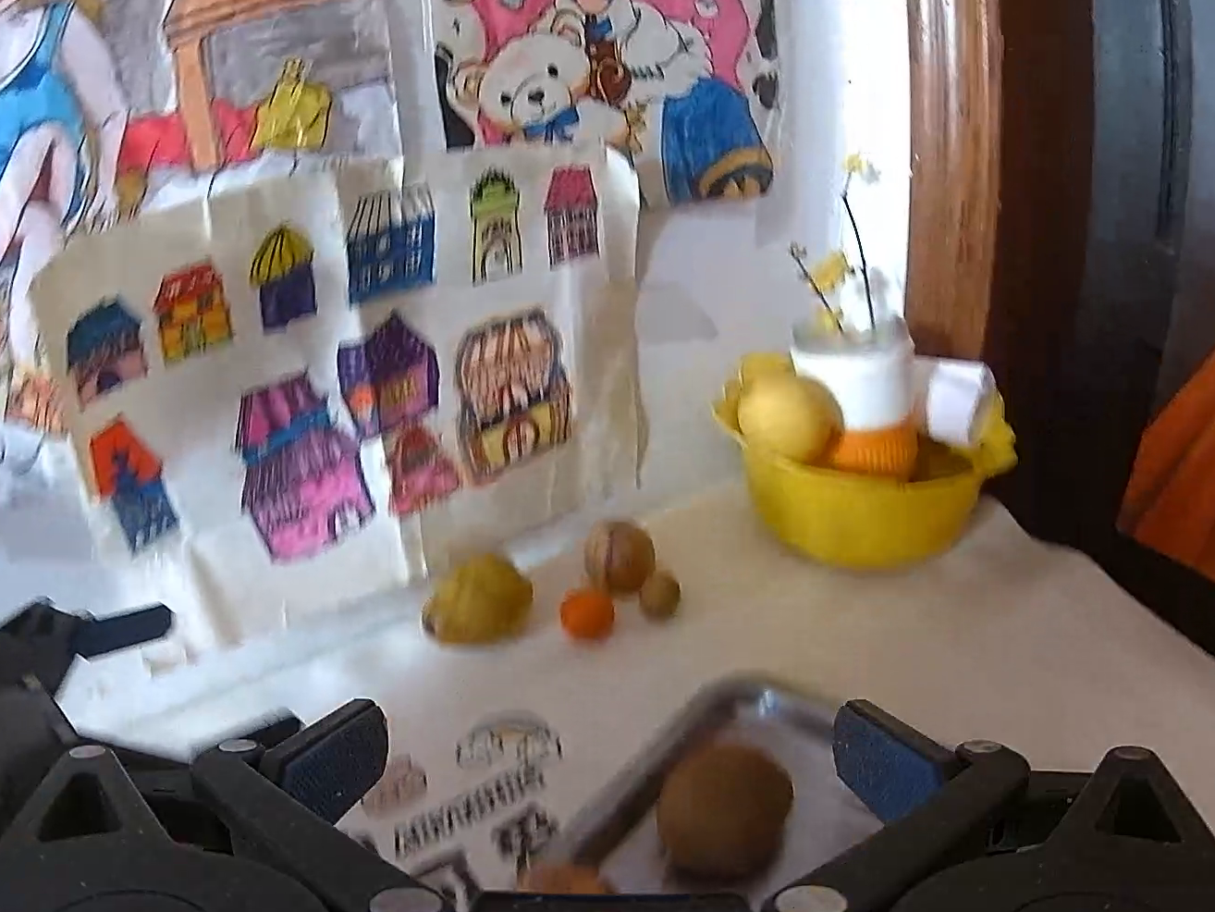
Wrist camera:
> Keeping the yellow bowl at (835, 517) where it is, which way must the small brown fruit at (619, 550) be moved to reach it, right or left?
Right
> Based on the photo, is the yellow fruit at (789, 417) narrow enough to grip with fingers that open to 9 cm? (yes/no)
Yes
> Measured from the camera's view, what's the offset of the yellow fruit at (789, 417) from the yellow bowl at (835, 517) in left/right, up/down and forward/back?
3.6 cm left, 5.9 cm up and 2.4 cm back
> Is the small brown fruit at (619, 550) narrow enough for the robot's fingers, which open to 9.9 cm? (yes/no)
Yes
